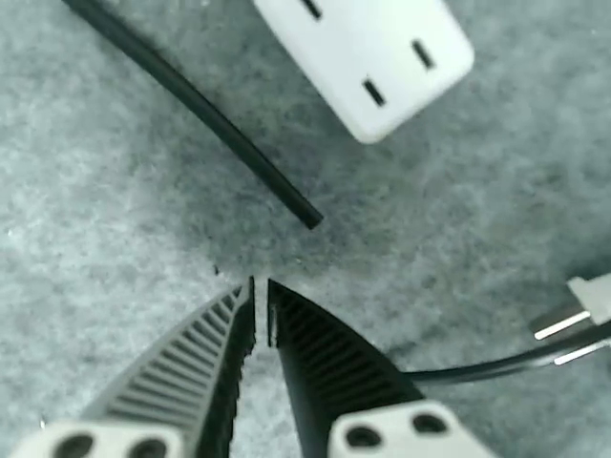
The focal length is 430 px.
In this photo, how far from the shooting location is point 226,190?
0.408ft

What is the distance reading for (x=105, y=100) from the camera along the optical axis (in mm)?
114

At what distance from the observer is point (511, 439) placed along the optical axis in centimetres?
16.0

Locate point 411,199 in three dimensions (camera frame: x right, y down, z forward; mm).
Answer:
(33, -8, 124)

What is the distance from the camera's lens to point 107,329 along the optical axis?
0.15m

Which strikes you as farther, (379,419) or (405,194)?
(405,194)

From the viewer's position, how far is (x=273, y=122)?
11.6 cm

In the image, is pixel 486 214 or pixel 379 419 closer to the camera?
pixel 379 419

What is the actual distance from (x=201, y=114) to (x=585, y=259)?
0.12 metres

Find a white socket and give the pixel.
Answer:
(368, 49)

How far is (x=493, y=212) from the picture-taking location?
0.412ft

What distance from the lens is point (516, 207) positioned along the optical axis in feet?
0.41

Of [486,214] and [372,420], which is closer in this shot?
[372,420]

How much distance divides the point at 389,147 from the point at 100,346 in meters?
0.12

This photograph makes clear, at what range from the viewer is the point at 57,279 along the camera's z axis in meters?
0.14

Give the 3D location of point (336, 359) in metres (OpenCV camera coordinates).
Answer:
(0.009, 0.029, 0.095)

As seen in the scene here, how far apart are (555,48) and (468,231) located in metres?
0.05

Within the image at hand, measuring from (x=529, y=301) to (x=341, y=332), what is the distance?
2.91 inches
